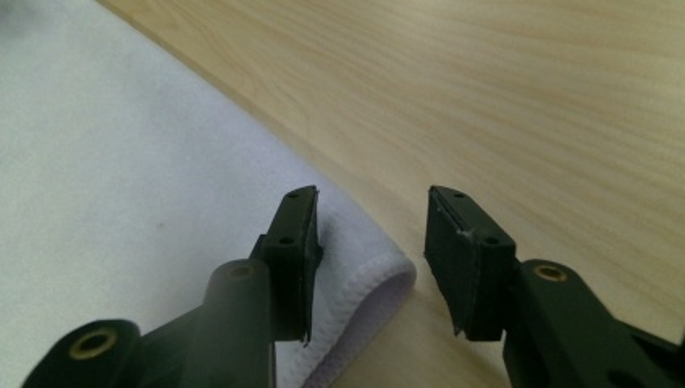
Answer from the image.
### Range to the spot at (162,212)? (in centimetres)
16.4 cm

### Farther one, the spot at (674,115) or the spot at (459,36)?
The spot at (459,36)

### More than 9 cm between the camera and the spot at (335,117)? Answer yes or no.
Yes

### I'm wondering how far the spot at (335,117) is from the spot at (459,36). (in centimetres)
7.5 cm

### Okay, the spot at (348,270) versus the spot at (357,165): which one's closer to the camera?
The spot at (348,270)

### Looking at this photo, what's the depth of the spot at (630,317)? (in centimetres)
10.9 cm

